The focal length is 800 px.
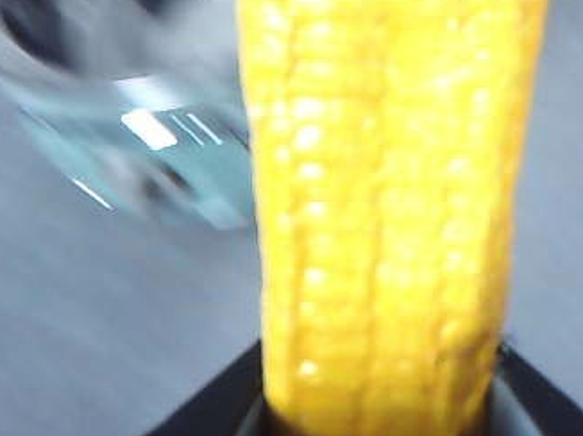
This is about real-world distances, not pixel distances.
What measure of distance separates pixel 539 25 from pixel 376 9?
0.02m

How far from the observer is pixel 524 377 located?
11.3cm

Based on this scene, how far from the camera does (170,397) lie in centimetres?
42.8

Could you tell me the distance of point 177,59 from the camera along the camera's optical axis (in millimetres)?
492

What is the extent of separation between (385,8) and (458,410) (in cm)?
5.2

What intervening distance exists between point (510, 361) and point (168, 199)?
28.4 cm

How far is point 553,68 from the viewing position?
44.5 cm

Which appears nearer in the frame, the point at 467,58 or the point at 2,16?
the point at 467,58

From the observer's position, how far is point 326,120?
3.56 inches

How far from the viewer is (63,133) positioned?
37.5cm

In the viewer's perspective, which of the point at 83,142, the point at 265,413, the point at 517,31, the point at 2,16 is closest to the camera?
the point at 517,31

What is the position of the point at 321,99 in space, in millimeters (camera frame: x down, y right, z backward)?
(-13, 3, -90)

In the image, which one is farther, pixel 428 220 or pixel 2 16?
pixel 2 16

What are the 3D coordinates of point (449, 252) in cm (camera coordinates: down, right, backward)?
(0.4, 1.9, -9.4)

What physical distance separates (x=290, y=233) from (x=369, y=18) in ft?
0.09

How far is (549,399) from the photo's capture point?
0.347ft

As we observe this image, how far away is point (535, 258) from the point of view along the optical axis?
1.319 ft

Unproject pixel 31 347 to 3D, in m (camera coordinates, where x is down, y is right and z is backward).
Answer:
(0.070, -0.140, -0.464)

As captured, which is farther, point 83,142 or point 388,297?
point 83,142

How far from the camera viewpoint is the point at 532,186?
41.9cm

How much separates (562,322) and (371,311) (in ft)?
1.04

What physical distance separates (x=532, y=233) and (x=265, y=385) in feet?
1.07

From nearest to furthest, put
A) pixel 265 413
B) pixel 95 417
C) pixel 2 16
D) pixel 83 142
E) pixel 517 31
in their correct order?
pixel 517 31, pixel 265 413, pixel 83 142, pixel 2 16, pixel 95 417
